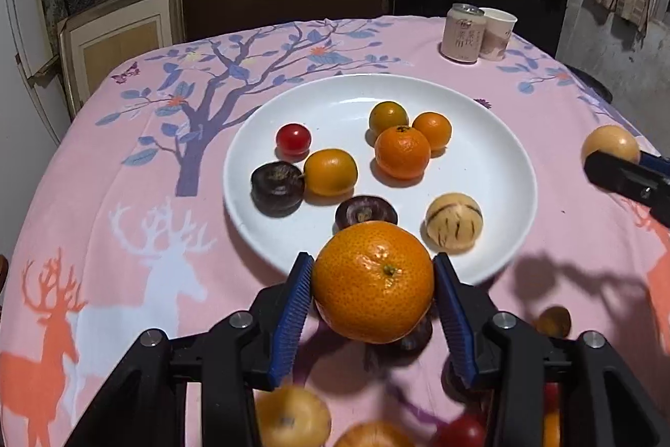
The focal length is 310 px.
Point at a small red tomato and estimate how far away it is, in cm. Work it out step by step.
Pixel: (293, 139)
Endpoints: (276, 139), (311, 139)
Apparent size = 311 - 276 = 35 px
Real size ≈ 3.1 cm
Distance = focal length × real size / apparent size = 310 × 3.1 / 35 = 27.5 cm
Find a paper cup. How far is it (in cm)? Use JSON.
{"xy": [501, 22], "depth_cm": 43.4}
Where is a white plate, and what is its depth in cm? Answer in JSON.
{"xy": [484, 162], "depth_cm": 28.3}
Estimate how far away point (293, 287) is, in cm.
9.5
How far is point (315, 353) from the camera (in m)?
0.167
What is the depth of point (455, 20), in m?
0.426
